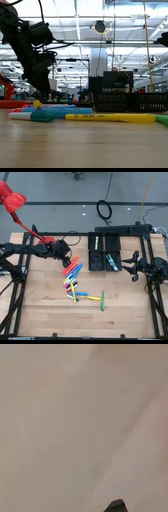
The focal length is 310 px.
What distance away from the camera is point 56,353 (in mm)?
196

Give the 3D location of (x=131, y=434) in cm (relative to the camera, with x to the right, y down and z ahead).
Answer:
(2.6, 0.3, 16.9)

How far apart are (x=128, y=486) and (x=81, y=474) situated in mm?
26

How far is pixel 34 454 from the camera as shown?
178mm

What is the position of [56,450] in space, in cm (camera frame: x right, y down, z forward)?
(-1.4, 1.2, 17.6)

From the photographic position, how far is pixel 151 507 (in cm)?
15.4

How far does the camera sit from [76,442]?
175 mm

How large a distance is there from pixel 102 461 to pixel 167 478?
0.04 metres

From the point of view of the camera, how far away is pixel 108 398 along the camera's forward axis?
0.18 metres

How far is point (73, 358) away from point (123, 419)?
0.05m

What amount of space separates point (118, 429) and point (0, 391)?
0.235ft

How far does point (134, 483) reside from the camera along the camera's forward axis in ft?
0.53

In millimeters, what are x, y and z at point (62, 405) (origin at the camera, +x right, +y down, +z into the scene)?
(-11, -12, 184)

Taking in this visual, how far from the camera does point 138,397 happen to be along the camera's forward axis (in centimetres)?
17.5

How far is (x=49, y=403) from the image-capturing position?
0.19 metres

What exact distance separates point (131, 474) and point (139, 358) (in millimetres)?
68

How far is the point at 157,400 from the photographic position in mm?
172

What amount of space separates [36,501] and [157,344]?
11.2 cm
